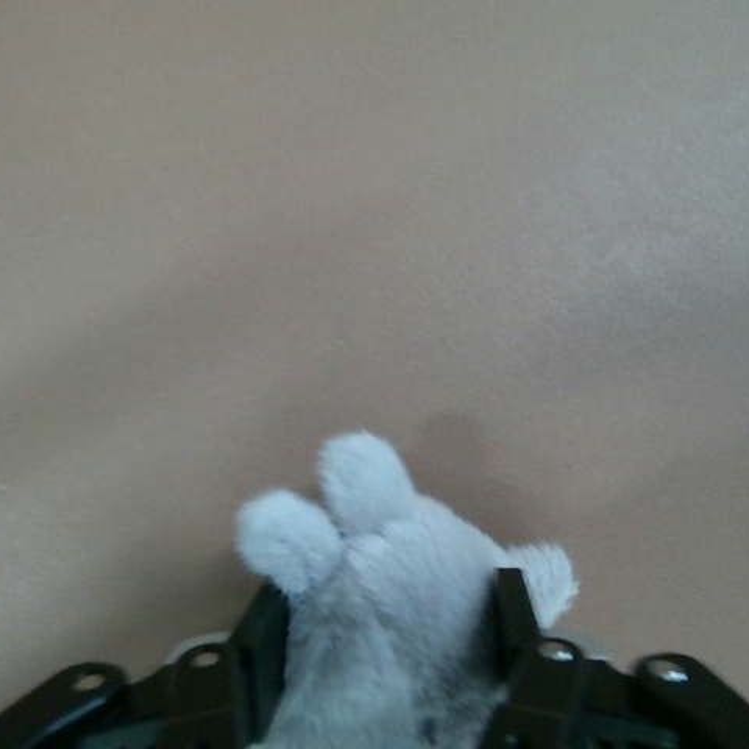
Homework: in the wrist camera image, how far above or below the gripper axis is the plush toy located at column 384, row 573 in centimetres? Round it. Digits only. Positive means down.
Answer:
-1
